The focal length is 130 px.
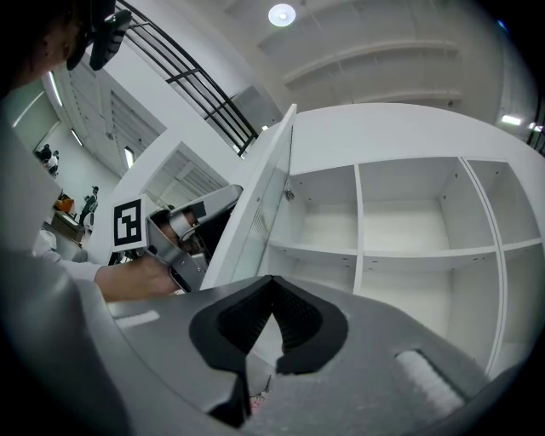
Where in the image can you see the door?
[261,204]

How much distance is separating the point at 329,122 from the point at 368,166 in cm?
105.2

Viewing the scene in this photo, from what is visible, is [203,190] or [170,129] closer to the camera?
[170,129]

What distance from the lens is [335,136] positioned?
35.05 inches

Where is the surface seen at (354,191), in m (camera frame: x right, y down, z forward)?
(0.348, -0.101, 0.492)

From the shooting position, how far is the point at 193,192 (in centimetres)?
254.9

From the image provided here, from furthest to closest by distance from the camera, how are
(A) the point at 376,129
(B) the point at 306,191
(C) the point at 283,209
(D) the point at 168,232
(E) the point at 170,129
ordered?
1. (E) the point at 170,129
2. (A) the point at 376,129
3. (B) the point at 306,191
4. (C) the point at 283,209
5. (D) the point at 168,232

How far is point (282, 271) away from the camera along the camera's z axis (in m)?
0.475

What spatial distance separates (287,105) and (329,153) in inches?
138.74

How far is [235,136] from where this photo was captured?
196.3 cm

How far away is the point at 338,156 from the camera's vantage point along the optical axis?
2.496ft

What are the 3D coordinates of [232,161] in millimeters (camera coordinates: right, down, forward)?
(-545, -725, 1627)

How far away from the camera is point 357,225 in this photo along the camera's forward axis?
1.653 feet

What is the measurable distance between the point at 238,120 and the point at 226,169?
1238 millimetres

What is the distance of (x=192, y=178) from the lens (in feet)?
6.654

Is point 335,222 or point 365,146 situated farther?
point 365,146

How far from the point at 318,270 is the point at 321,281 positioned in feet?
0.158

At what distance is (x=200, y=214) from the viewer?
146 mm
